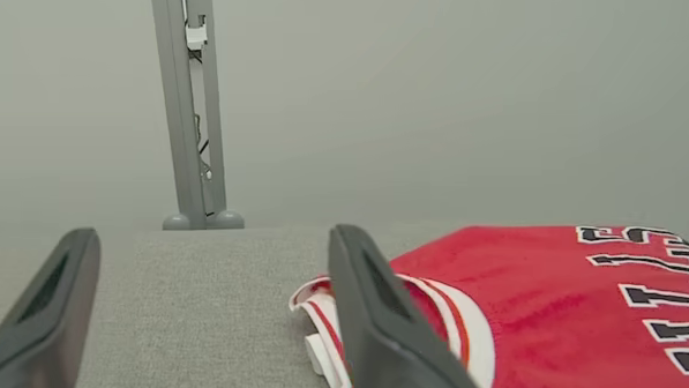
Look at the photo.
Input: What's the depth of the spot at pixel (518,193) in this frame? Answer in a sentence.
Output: The spot at pixel (518,193) sits 31.7 inches from the camera.
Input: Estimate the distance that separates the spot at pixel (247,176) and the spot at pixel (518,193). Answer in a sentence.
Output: The estimated distance from the spot at pixel (518,193) to the spot at pixel (247,176) is 13.8 inches.
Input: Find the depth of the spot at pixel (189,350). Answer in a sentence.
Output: The depth of the spot at pixel (189,350) is 12.5 inches.
